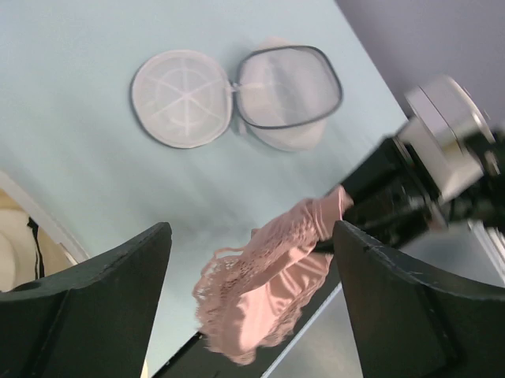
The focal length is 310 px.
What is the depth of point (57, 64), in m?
0.425
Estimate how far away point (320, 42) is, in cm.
63.3
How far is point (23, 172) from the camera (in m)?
0.391
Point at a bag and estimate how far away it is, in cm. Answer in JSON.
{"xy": [288, 87], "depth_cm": 55.1}
